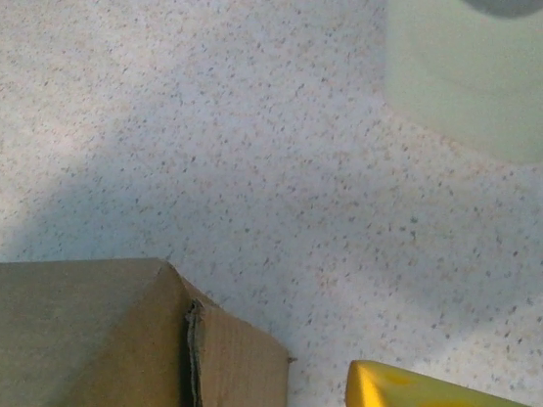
Straight-line range from the fingertips to the box at (111, 346): 3.3 cm.
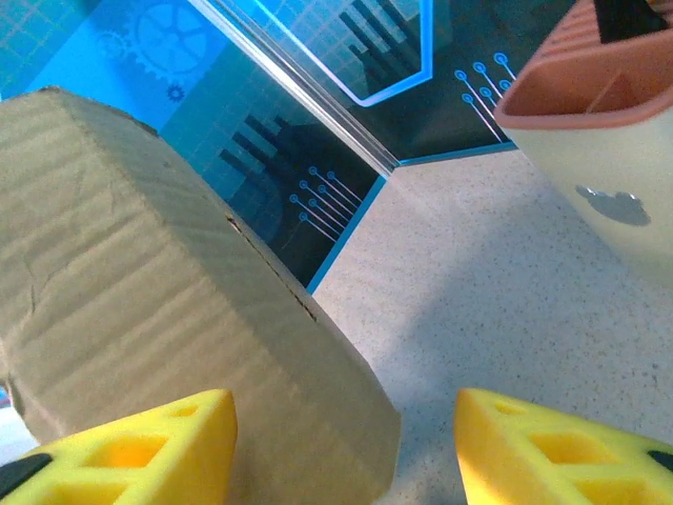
Straight-line range from the fingertips to the cardboard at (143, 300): 6.2 cm.
